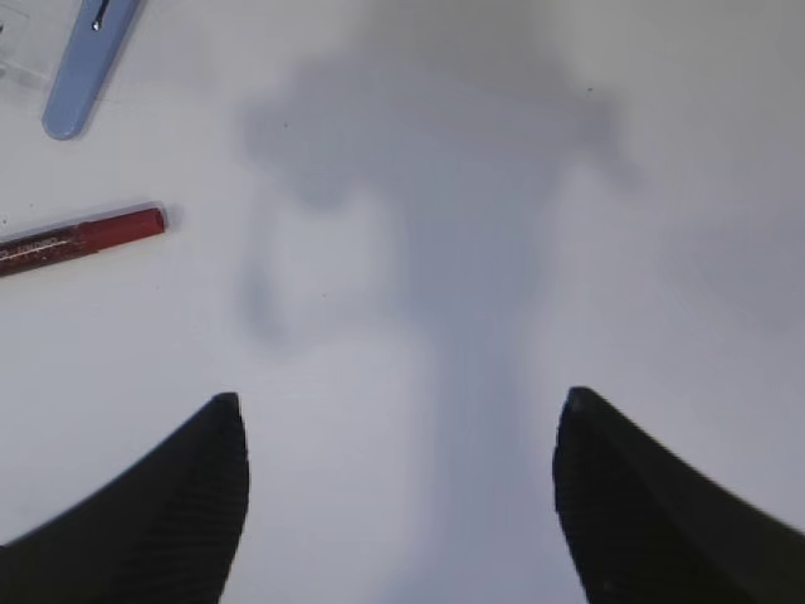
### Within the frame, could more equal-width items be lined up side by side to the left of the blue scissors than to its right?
no

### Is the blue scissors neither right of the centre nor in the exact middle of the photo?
yes

